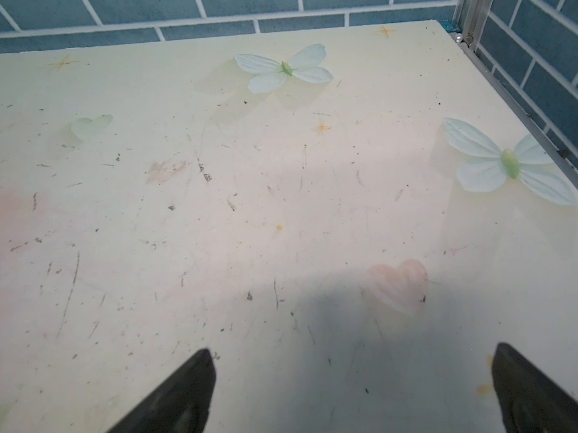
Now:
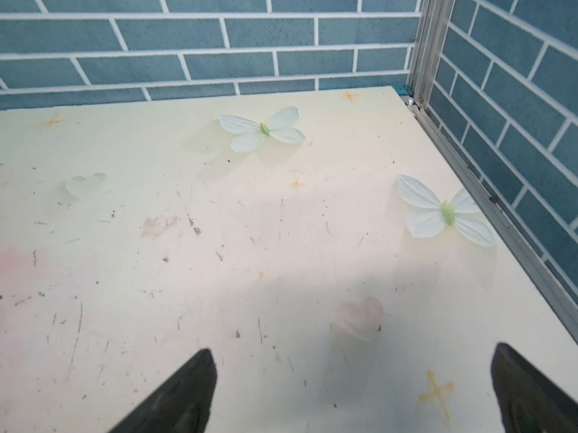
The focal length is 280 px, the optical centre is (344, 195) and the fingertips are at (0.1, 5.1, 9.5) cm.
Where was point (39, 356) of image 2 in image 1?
[31, 307]
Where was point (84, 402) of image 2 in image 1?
[74, 362]
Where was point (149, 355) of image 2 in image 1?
[148, 314]
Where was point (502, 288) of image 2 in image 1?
out of view
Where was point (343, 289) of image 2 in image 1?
[377, 248]
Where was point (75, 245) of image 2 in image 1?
[76, 189]
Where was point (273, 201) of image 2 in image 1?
[295, 146]
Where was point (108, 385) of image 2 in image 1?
[101, 345]
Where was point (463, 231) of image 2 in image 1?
[531, 185]
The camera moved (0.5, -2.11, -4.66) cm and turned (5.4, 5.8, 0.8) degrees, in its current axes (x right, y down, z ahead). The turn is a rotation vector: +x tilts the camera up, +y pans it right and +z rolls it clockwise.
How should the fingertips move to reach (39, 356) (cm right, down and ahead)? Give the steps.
Same point in image 1: (31, 307)
Lens distortion: small
Corrected for the turn = (31, 307) rotated by (-5.4, -5.8, -0.8) degrees = (-58, 363)
Disparity in x = -58 - 39 = -97 px
Pixels from centre = -58 - 344 = -402 px
Depth = (focal length * move right - pixels from centre * move ahead) / disparity = (280 * 0.5 - (-402) * (-4.66)) / (-97) = (140 - 1873.32) / (-97) = -1733.32 / (-97) = 17.9 cm
Right of the camera ≈ -19.6 cm
Down from the camera ≈ 9.7 cm
Offset = (right, down, depth) - fingertips = (-19.6, 9.7, 17.9) - (0.1, 5.1, 9.5) = (-19.7, 4.6, 8.4) cm
Would closing now pinch that exact spot? no
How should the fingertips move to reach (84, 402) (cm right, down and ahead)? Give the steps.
Same point in image 1: (74, 362)
Lens distortion: small
Corrected for the turn = (74, 362) rotated by (-5.4, -5.8, -0.8) degrees = (-7, 428)
Disparity in x = -7 - 84 = -91 px
Pixels from centre = -7 - 344 = -351 px
Depth = (focal length * move right - pixels from centre * move ahead) / disparity = (280 * 0.5 - (-351) * (-4.66)) / (-91) = (140 - 1635.66) / (-91) = -1495.66 / (-91) = 16.4 cm
Right of the camera ≈ -15.3 cm
Down from the camera ≈ 11.3 cm
Offset = (right, down, depth) - fingertips = (-15.3, 11.3, 16.4) - (0.1, 5.1, 9.5) = (-15.4, 6.2, 6.9) cm
Would closing now pinch that exact spot? no
